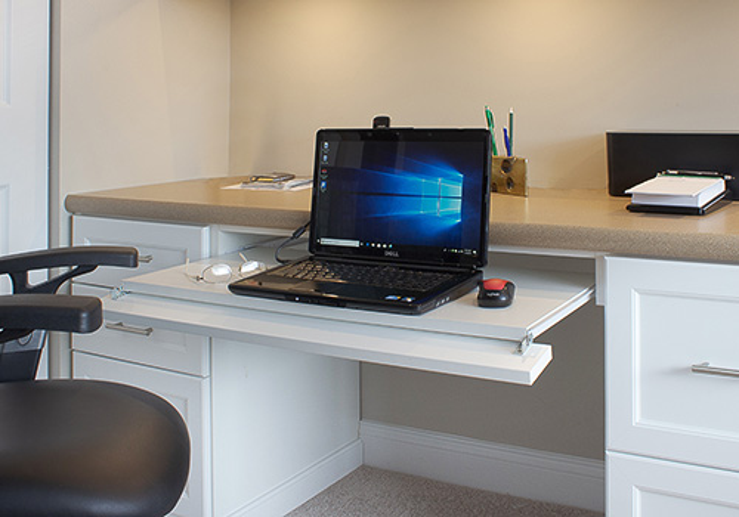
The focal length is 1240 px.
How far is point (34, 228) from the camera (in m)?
2.845
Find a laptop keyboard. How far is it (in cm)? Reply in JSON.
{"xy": [365, 275], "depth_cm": 235.5}
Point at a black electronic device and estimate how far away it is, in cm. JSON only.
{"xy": [392, 220], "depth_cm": 248.7}
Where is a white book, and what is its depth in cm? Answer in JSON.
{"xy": [677, 191], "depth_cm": 239.3}
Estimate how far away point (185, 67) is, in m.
3.245
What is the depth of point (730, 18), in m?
2.732
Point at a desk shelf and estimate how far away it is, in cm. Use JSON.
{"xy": [362, 328], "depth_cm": 212.3}
